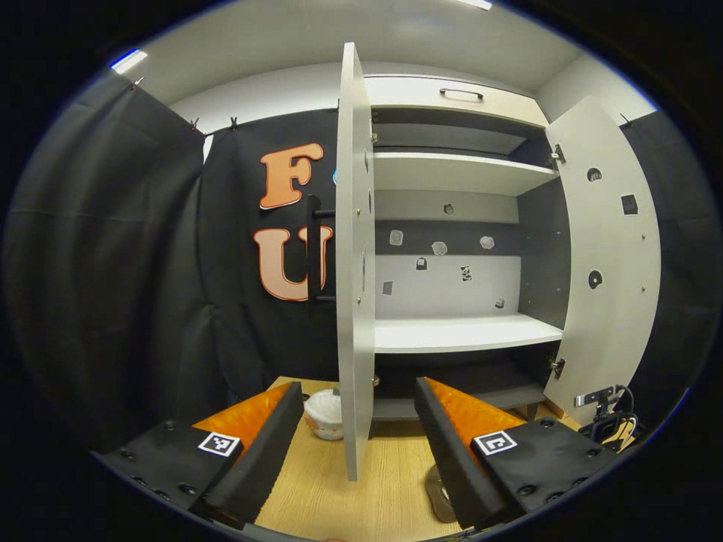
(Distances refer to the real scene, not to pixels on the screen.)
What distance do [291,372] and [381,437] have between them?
505mm

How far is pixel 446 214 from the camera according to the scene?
2.159 feet

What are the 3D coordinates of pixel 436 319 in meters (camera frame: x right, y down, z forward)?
(0.210, 0.154, 0.638)

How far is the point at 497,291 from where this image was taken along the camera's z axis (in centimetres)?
65.5

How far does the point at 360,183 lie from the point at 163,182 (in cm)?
95.1

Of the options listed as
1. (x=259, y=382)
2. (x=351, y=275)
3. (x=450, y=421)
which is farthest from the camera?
(x=259, y=382)

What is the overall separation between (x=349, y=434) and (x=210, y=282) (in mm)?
879

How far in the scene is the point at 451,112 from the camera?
0.465m

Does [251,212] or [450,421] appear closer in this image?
[450,421]

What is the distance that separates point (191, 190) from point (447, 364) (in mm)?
1288

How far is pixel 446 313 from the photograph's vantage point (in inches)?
26.35

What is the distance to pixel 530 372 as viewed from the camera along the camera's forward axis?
0.527 meters

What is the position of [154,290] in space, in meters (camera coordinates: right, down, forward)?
(-0.728, 0.076, 0.610)

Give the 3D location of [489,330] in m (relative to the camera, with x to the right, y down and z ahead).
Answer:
(0.311, 0.164, 0.512)

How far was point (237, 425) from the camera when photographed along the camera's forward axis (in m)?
0.082

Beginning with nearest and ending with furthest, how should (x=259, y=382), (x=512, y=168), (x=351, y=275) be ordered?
(x=351, y=275), (x=512, y=168), (x=259, y=382)

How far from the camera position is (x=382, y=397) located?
21.48 inches

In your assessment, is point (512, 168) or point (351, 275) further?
point (512, 168)

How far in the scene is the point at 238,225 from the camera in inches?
35.29

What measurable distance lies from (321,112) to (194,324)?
119.1cm

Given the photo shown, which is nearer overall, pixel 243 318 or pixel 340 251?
pixel 340 251

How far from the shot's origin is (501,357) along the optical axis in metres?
0.665

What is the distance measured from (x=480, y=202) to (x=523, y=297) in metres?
0.359
